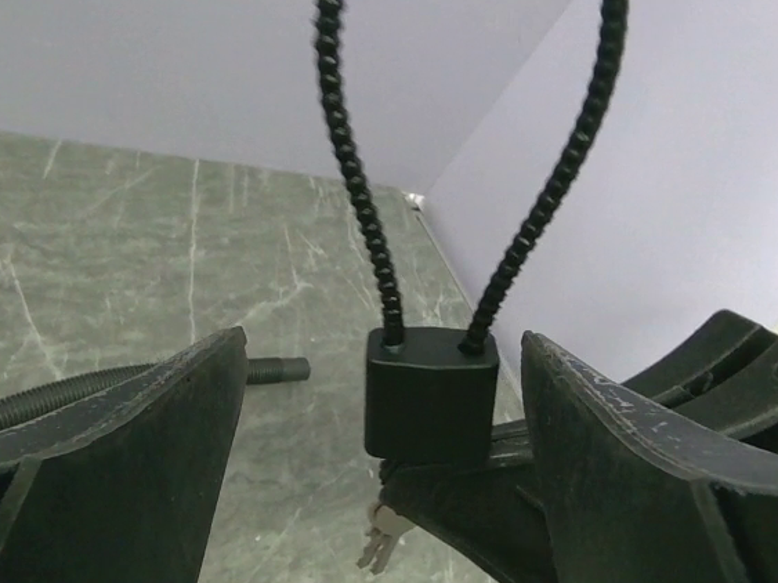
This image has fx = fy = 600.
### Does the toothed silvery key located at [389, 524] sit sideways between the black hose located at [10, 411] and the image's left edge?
no

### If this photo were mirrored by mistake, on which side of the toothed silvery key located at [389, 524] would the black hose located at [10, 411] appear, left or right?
right

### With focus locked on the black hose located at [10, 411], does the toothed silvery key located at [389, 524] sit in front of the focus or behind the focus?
in front of the focus

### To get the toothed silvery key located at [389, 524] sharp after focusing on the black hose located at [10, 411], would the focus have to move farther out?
no

